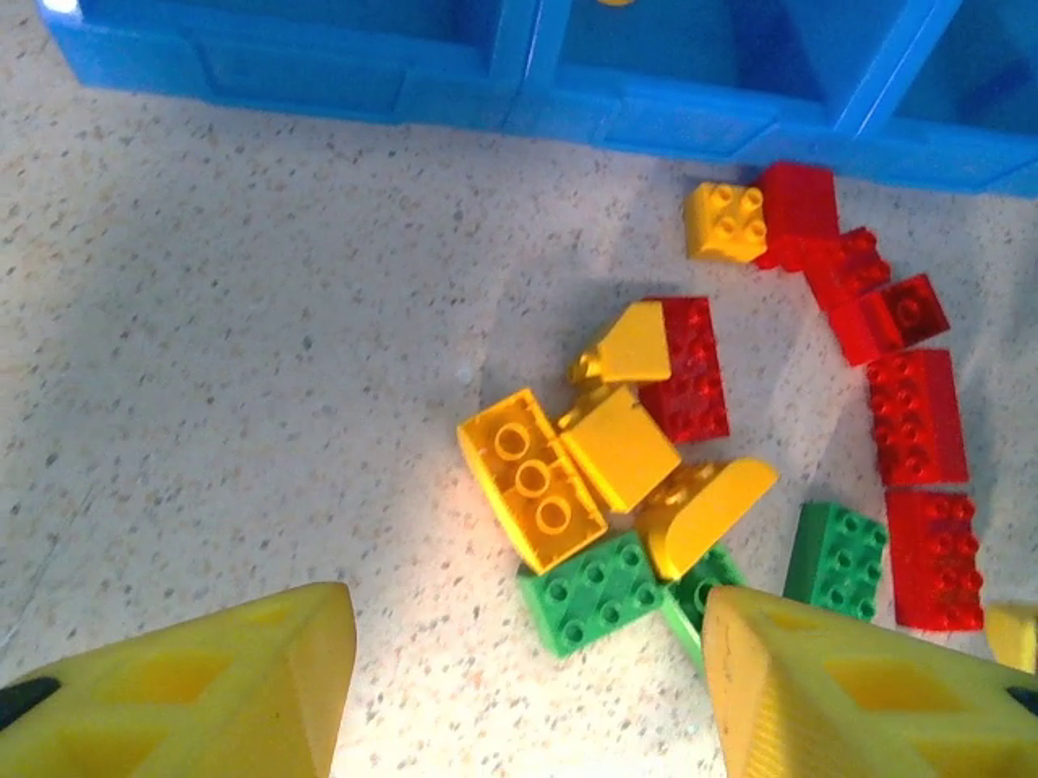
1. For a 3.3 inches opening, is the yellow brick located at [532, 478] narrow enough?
Yes
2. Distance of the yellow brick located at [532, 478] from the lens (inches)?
9.5
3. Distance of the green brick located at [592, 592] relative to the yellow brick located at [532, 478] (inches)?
1.9
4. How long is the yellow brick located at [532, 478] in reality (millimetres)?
64
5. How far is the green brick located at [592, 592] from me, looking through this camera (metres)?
0.240
